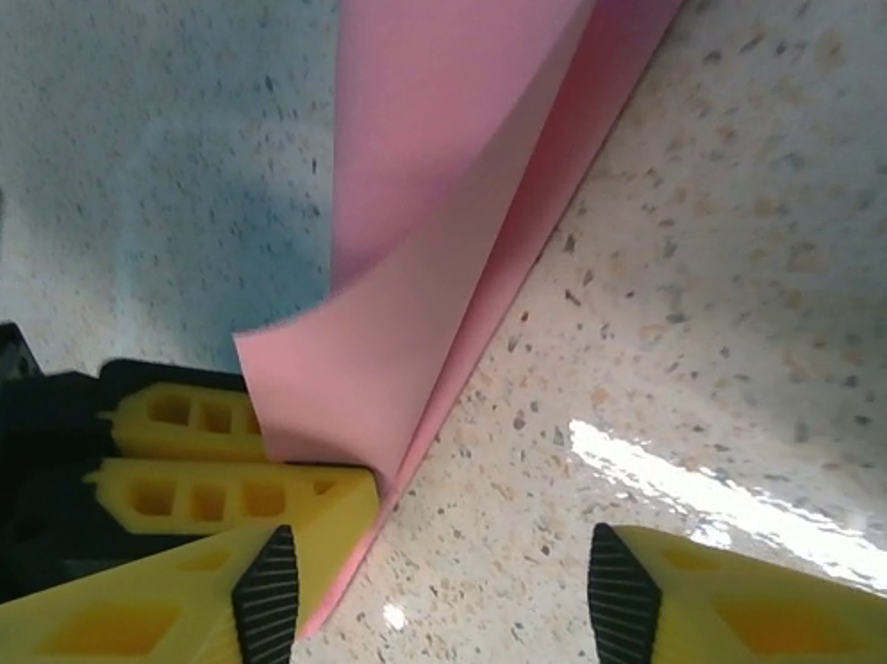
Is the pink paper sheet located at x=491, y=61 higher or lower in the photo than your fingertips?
higher
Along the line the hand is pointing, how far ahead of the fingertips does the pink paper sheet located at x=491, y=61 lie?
75 mm
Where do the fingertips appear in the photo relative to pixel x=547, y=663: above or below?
above
